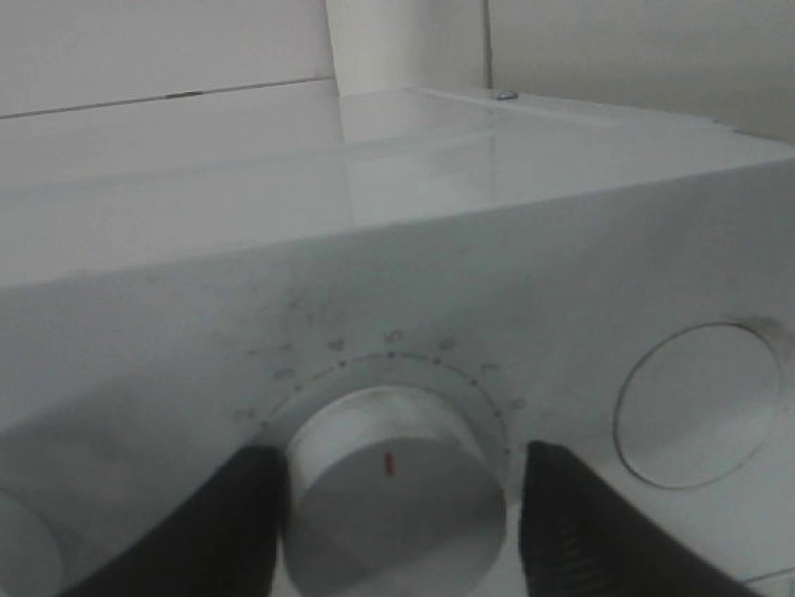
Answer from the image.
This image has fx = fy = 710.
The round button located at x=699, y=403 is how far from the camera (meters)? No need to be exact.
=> 0.14 meters
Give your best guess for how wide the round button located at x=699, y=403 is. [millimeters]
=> 35 millimeters
